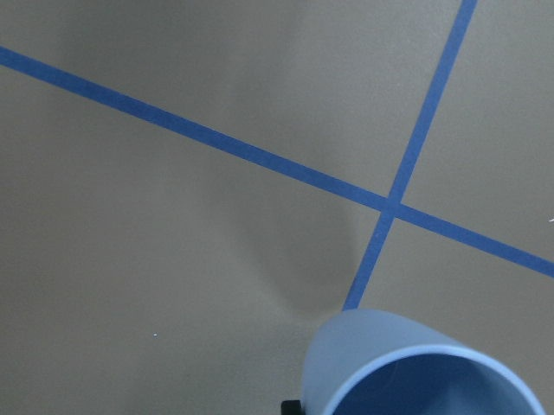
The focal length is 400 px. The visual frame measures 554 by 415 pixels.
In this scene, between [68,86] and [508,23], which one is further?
[508,23]

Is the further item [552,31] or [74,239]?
[552,31]

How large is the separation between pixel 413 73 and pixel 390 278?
0.451 feet

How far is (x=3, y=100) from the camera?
23.5 cm

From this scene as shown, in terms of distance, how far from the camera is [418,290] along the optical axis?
0.279 meters

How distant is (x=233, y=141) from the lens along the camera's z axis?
253 millimetres

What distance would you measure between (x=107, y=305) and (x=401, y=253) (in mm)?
196

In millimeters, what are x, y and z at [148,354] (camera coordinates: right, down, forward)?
(-84, 95, 262)

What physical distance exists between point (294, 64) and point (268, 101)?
2.8 cm

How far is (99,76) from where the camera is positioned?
0.240 meters

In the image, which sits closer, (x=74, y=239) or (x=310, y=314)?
(x=74, y=239)

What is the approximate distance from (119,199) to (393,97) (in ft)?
0.611

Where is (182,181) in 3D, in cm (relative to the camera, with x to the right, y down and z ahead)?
(-6.0, -1.8, 25.2)

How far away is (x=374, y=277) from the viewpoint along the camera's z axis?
0.275m

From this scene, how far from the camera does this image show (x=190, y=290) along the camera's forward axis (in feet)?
0.855

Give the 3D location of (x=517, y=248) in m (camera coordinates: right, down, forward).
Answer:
(0.170, 0.027, 0.284)

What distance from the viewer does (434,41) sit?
0.261 meters

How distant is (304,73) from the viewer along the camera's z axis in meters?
0.254

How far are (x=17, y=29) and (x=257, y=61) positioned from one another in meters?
0.140

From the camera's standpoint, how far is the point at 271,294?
267 millimetres

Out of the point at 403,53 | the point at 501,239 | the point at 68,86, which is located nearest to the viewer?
the point at 68,86

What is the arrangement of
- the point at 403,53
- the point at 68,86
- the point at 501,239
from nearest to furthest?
the point at 68,86 < the point at 403,53 < the point at 501,239

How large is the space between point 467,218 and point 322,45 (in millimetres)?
152
